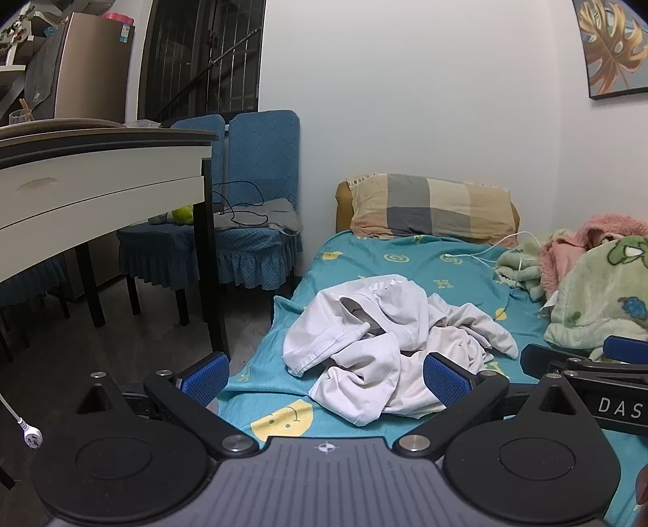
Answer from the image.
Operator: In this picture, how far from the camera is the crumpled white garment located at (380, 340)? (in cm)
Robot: Approximately 34.9 cm
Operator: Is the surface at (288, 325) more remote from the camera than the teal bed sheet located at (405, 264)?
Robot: No
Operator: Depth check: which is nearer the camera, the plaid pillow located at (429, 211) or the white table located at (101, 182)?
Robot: The white table
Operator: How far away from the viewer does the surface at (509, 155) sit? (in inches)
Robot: Approximately 46.1 in
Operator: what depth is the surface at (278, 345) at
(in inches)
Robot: Approximately 19.4 in
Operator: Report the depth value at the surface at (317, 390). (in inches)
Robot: Approximately 13.5 in
